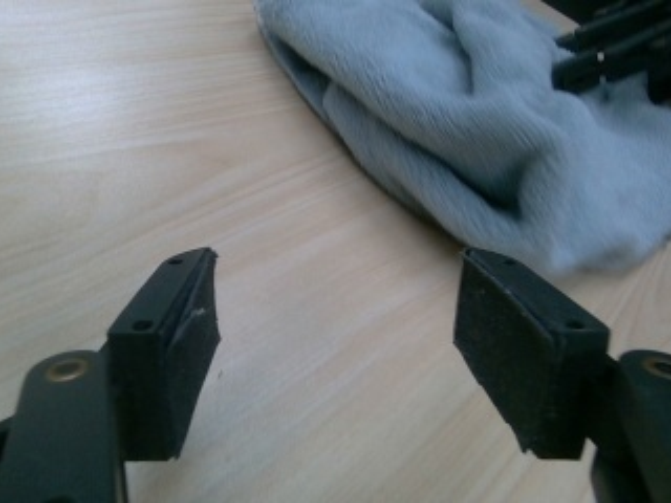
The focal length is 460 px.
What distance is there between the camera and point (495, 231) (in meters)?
0.210

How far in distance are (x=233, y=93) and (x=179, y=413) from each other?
198 mm

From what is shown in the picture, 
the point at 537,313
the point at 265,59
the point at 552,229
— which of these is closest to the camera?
the point at 537,313

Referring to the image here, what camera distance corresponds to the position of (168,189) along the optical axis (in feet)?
0.591

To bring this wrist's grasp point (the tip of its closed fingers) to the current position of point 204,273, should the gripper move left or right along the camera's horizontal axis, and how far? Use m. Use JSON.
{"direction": "left", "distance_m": 0.026}

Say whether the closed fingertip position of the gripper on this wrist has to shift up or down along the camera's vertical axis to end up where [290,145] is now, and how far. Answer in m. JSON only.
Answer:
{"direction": "up", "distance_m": 0.060}

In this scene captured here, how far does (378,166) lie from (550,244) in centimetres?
8.6

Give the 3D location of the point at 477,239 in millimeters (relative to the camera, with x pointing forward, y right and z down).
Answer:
(212, 63, -5)

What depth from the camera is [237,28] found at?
27.9 cm

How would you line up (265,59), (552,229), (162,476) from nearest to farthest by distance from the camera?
(162,476)
(552,229)
(265,59)

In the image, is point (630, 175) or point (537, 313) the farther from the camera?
point (630, 175)

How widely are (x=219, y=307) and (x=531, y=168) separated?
14.7 cm

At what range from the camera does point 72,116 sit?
18.5 centimetres

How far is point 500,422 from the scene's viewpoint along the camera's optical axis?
0.173 meters

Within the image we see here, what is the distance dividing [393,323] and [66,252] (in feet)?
0.403

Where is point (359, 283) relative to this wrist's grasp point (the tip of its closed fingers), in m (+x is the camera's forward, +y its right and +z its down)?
(0.075, 0.010, 0.006)

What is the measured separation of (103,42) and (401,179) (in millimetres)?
167

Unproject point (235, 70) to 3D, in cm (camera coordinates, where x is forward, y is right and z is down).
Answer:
(25.0, -5.6, -10.2)

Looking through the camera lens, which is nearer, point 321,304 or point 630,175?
point 321,304

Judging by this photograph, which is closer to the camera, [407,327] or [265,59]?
[407,327]

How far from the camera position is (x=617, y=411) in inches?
2.71

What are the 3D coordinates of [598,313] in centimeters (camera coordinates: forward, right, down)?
(23.3, 12.7, 3.0)

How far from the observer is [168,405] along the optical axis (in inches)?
2.77

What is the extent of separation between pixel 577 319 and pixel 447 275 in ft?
0.443

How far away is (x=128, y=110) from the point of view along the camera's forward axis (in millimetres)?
200

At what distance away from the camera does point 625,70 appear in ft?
0.956

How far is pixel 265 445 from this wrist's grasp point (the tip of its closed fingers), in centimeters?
6.0
